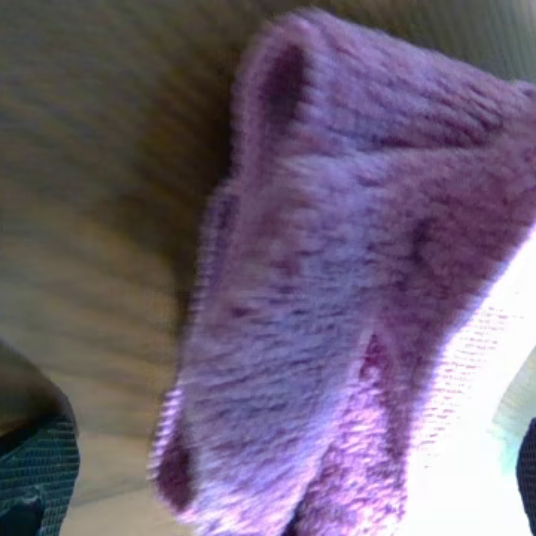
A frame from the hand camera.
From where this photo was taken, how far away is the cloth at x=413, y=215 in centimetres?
7.5 cm
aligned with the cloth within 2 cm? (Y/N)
N
